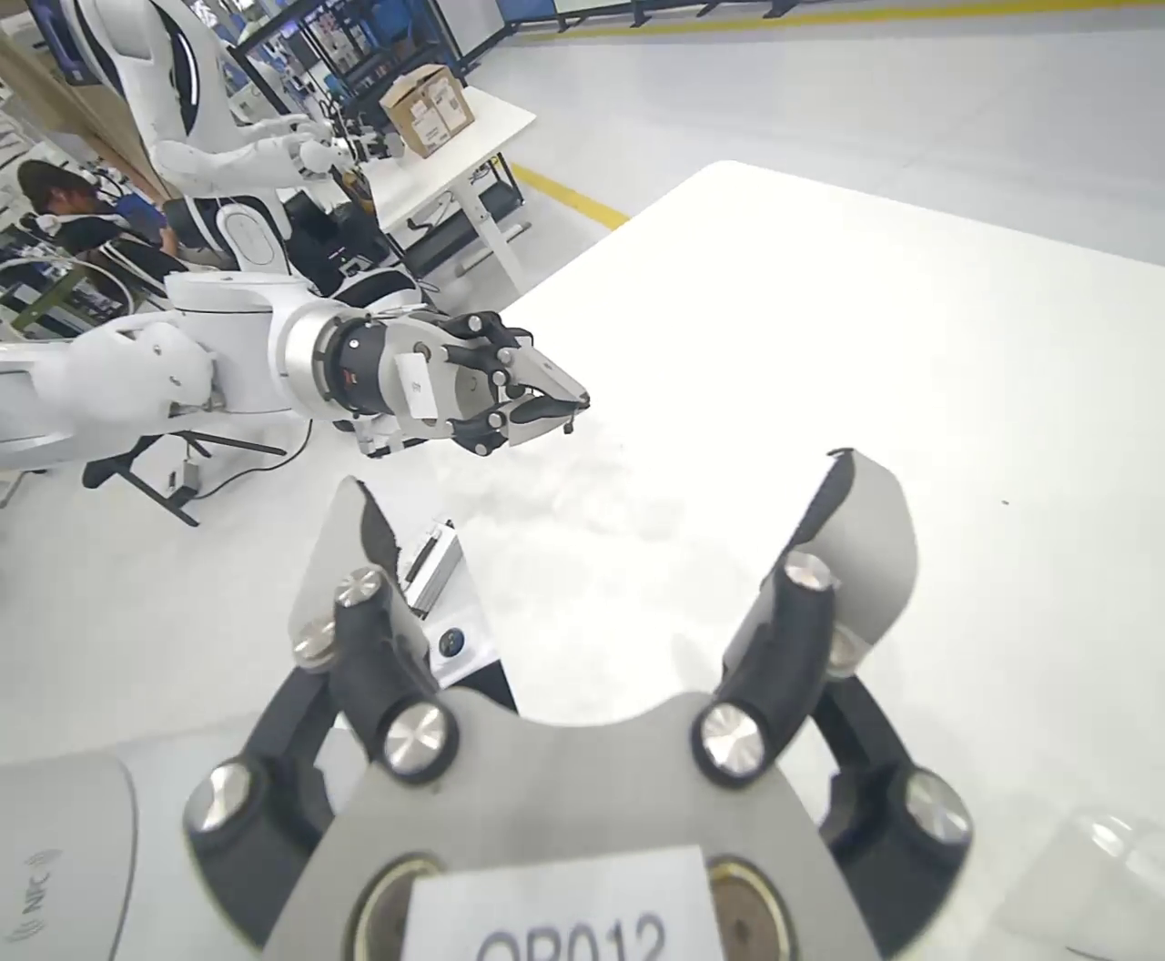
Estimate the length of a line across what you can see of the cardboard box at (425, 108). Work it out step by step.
True size ≈ 25.8 cm
Endpoints: (396, 129), (460, 85)
Size in pixels = √((460 - 396)² + (129 - 85)²) = 78 px
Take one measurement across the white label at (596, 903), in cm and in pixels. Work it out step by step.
True size ≈ 3.3 cm
Endpoints: (410, 903), (712, 903)
Size in pixels = 712 - 410 = 302 px
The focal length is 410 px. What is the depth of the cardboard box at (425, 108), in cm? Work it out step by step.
Distance = focal length · true size / size in pixels = 410 · 25.8 / 78 = 135.6 cm
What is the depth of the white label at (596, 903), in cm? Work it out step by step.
Distance = focal length · true size / size in pixels = 410 · 3.3 / 302 = 4.5 cm
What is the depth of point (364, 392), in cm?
24.5
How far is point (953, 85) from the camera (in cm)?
139.5
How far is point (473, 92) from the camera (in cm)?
157.6
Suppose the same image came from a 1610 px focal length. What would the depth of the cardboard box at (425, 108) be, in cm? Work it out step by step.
Distance = focal length · true size / size in pixels = 1610 · 25.8 / 78 = 532.5 cm
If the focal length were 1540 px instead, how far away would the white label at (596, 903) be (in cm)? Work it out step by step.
Distance = focal length · true size / size in pixels = 1540 · 3.3 / 302 = 16.8 cm
